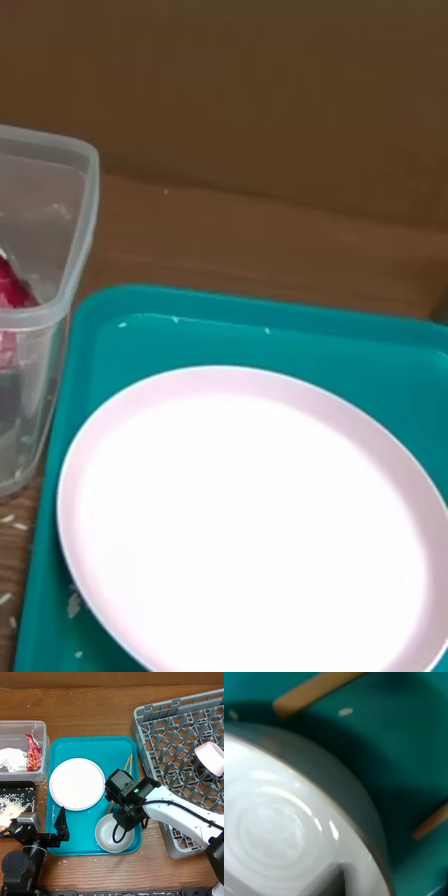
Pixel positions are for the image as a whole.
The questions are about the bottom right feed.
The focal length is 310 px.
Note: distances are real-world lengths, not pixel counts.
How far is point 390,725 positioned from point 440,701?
0.066 ft

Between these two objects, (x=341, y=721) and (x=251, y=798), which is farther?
(x=251, y=798)

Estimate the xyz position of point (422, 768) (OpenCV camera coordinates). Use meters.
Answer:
(0.033, -0.006, 0.112)

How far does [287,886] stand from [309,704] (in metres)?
0.086

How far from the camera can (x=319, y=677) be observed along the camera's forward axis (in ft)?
0.358

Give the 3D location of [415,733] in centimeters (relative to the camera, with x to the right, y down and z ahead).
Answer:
(2.9, -1.8, 10.8)

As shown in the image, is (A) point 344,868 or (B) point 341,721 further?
(A) point 344,868

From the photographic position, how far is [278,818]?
0.136m

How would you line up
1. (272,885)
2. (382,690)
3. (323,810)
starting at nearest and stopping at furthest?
(382,690), (323,810), (272,885)

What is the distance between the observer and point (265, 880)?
0.501 ft

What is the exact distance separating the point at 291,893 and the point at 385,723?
0.304ft

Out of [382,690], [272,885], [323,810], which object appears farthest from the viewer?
[272,885]

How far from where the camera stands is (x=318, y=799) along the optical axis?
4.98 inches

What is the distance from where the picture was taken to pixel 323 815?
0.129m

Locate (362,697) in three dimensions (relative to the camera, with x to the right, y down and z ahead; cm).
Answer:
(1.0, -3.1, 10.9)

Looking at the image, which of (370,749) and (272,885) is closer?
(370,749)

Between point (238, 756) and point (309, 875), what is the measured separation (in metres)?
0.060

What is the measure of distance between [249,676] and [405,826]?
82 mm

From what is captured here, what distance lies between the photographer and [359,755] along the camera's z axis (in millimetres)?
117

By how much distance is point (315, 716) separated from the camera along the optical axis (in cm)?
11.7

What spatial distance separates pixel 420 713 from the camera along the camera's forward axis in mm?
105

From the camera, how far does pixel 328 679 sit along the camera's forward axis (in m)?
0.108

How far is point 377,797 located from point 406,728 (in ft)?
0.099
